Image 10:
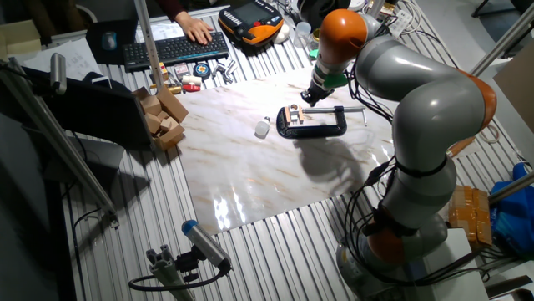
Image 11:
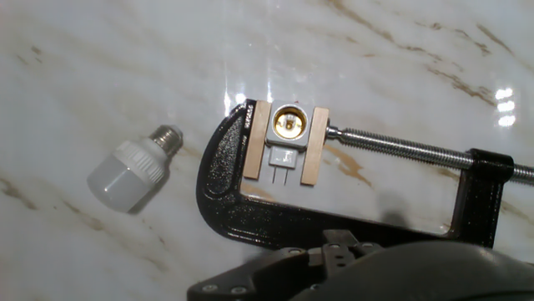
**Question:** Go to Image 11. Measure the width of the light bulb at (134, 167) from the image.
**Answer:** around 46 mm

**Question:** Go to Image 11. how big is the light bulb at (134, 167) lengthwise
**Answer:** around 97 mm

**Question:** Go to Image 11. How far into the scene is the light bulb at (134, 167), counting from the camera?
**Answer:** around 332 mm

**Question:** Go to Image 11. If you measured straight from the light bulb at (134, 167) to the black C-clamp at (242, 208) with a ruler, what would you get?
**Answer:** around 107 mm

